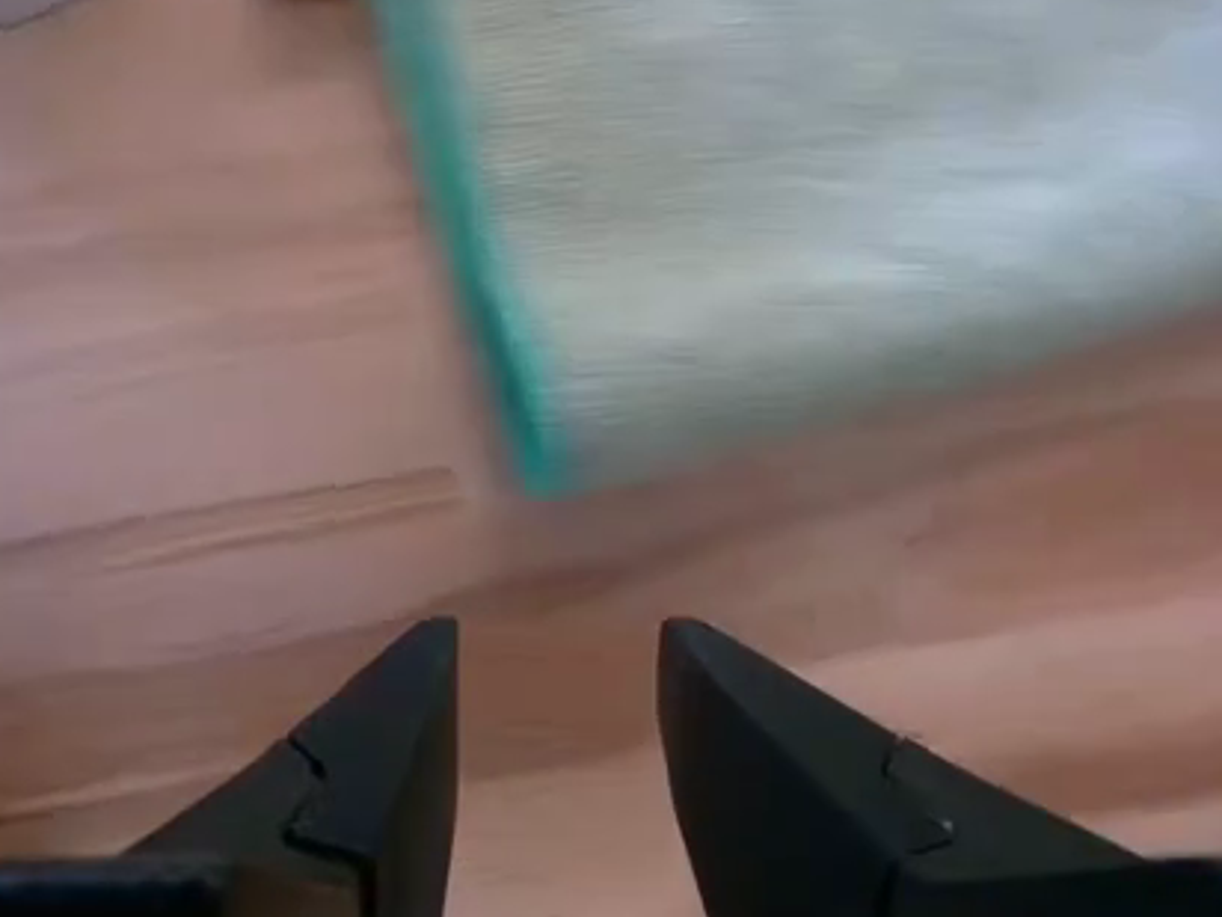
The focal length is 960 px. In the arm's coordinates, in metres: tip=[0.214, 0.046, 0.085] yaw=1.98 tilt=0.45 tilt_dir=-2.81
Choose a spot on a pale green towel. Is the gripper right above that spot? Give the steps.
Pale green towel: at (829, 179)
Where the gripper would land: (517, 631)
Offset right in the picture ≈ 0.072 m
Offset up in the picture ≈ 0.102 m
Picture right, in the arm's axes = (cos(yaw), sin(yaw)) = (cos(1.98), sin(1.98)) = (-0.398, 0.917)
Picture up, in the arm's axes = (-sin(yaw), cos(yaw)) = (-0.917, -0.398)
Move = offset right · picture right + offset up · picture up = 0.072 · (-0.398, 0.917) + 0.102 · (-0.917, -0.398) = (-0.122, 0.025) m
Goal = tip + move = (0.214, 0.046) + (-0.122, 0.025) = (0.092, 0.071) m
Distance to move = √((-0.122)² + 0.025²) = 0.125 m
Lined up (within 0.02 m)? 0.125 ≥ 0.02, so no
